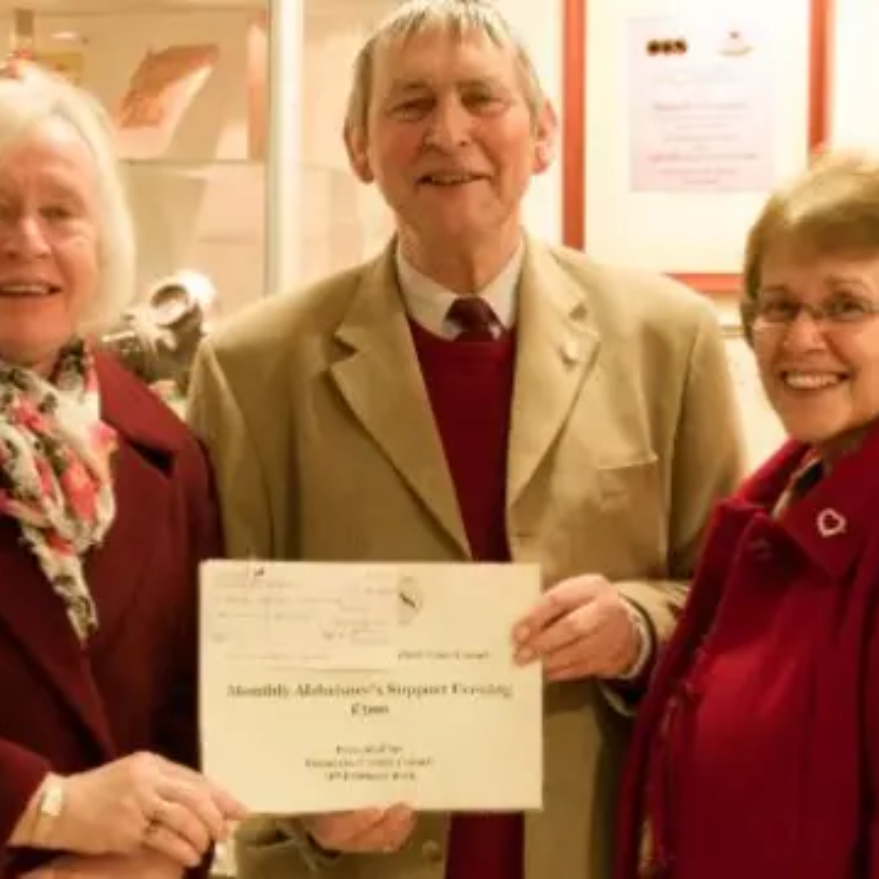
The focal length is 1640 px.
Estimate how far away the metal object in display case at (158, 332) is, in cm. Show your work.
Edges: (191, 270), (150, 384)
True size ≈ 19.7 cm
Size in the image = √((191 - 150)² + (384 - 270)²) = 121 px
Distance from the camera = focal length × true size / size in the image = 1640 × 19.7 / 121 = 267.0 cm
